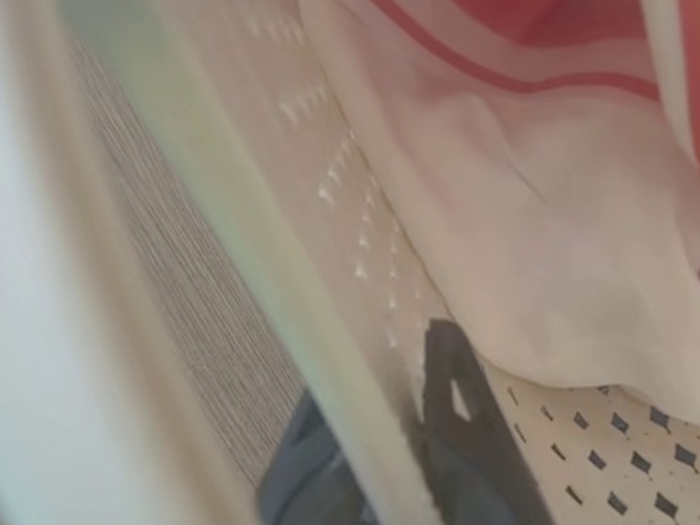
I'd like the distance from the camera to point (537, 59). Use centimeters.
13.1 centimeters, roughly.

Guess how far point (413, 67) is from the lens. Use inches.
It's roughly 5.7 inches from the lens.

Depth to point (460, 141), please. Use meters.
Around 0.145 meters.

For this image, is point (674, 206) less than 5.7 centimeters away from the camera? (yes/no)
No.

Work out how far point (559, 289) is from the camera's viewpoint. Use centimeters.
13.8 centimeters or so.

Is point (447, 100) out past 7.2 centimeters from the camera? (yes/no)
Yes.

